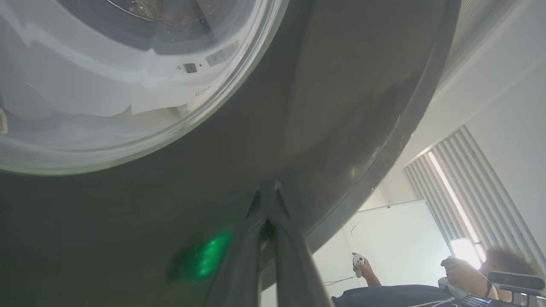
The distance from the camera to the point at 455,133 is 174 cm.
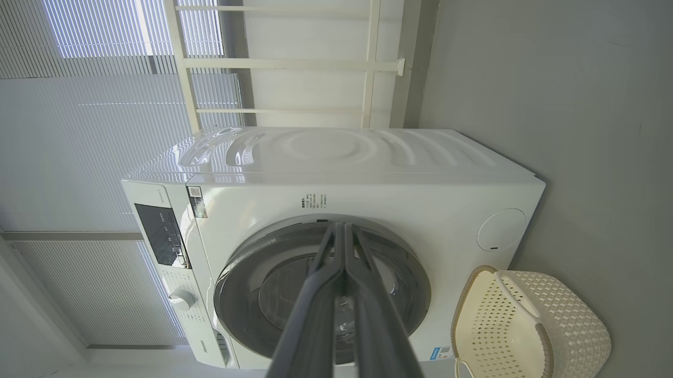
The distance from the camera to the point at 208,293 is 52 cm.
